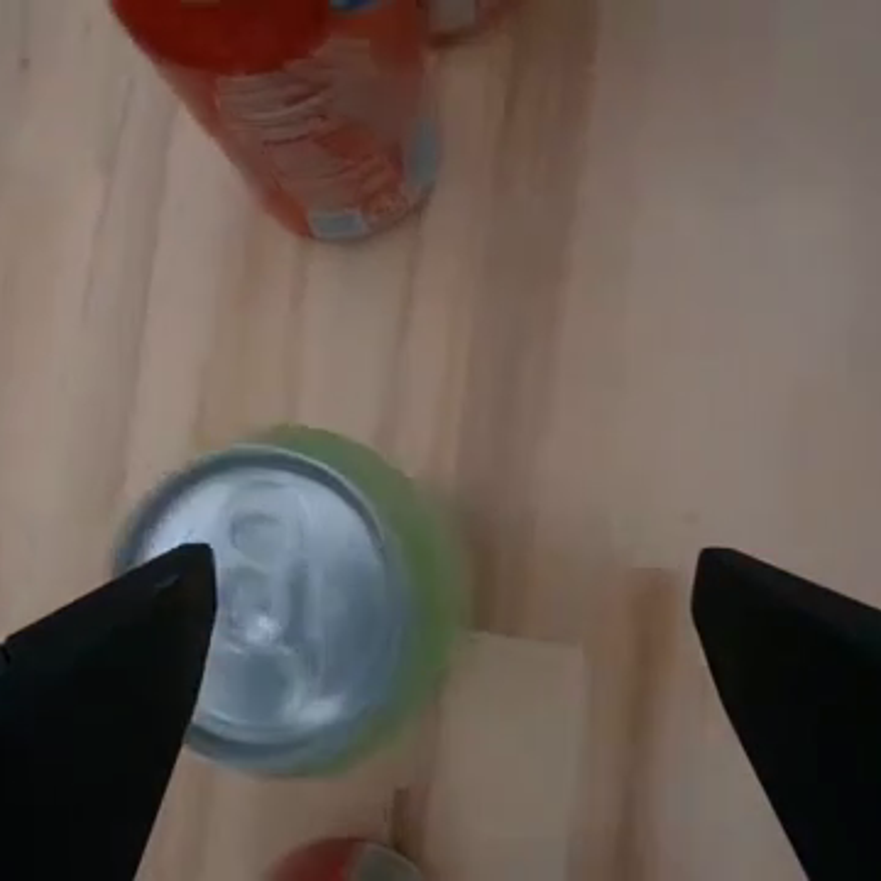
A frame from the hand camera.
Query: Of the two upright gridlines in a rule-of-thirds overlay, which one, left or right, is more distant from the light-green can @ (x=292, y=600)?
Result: Right
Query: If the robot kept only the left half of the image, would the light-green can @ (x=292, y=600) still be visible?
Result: Yes
